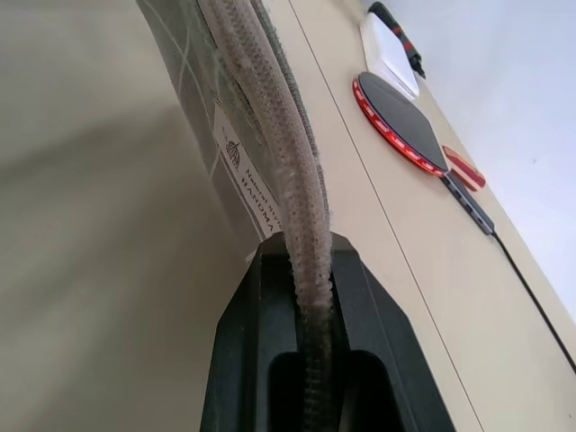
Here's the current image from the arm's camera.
Q1. which is deeper the spot at pixel (242, 187) or the spot at pixel (293, 128)
A1. the spot at pixel (242, 187)

Q2. Which is closer to the camera if you compare the spot at pixel (43, 194) and the spot at pixel (316, 75)?
A2. the spot at pixel (43, 194)

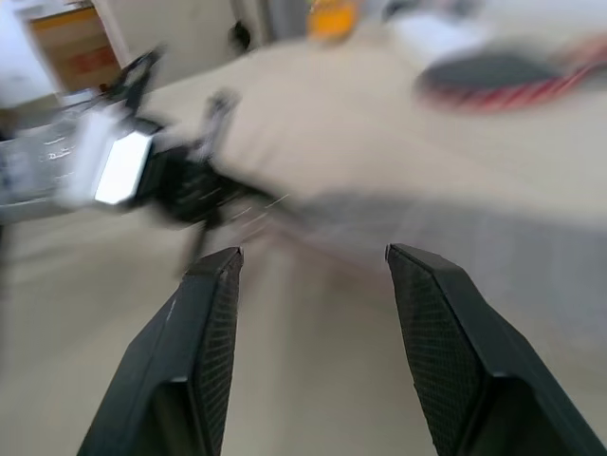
Q3. which is deeper the spot at pixel (469, 299) or the spot at pixel (204, 146)
A3. the spot at pixel (204, 146)

Q4. Which is closer to the camera if you compare the spot at pixel (215, 226) and the spot at pixel (432, 303)?
A4. the spot at pixel (432, 303)

